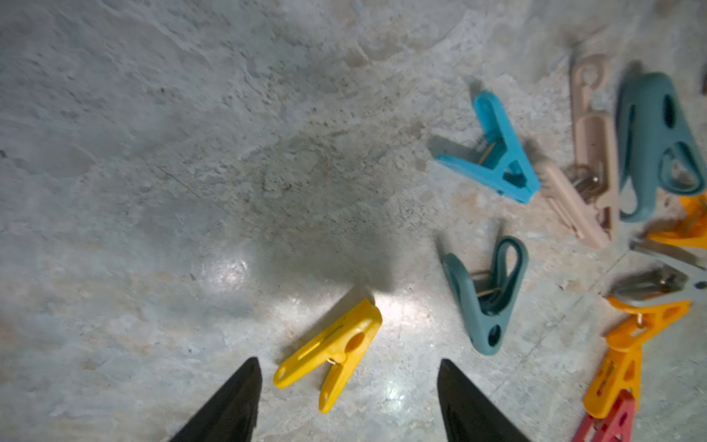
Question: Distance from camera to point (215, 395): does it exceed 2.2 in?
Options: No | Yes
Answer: Yes

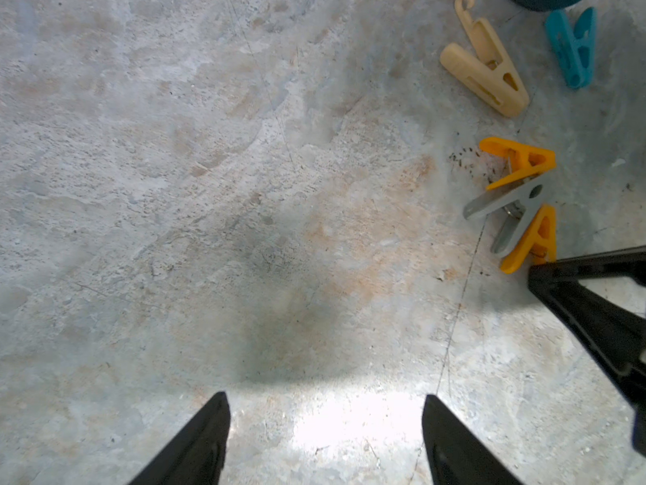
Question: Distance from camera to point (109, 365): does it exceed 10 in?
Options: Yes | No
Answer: No

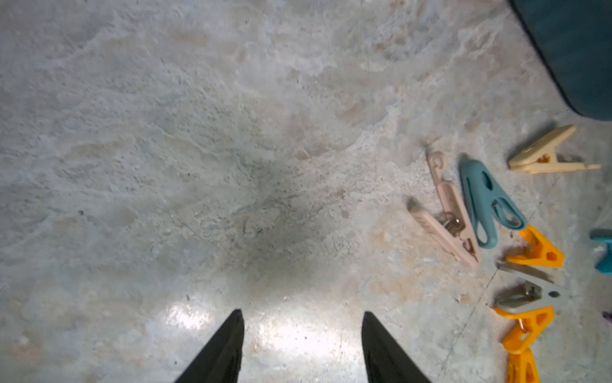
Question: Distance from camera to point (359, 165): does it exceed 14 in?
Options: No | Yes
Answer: No

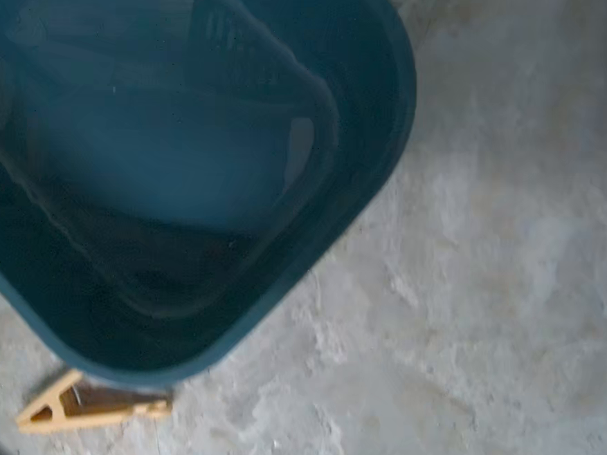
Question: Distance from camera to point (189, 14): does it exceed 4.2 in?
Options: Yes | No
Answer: Yes

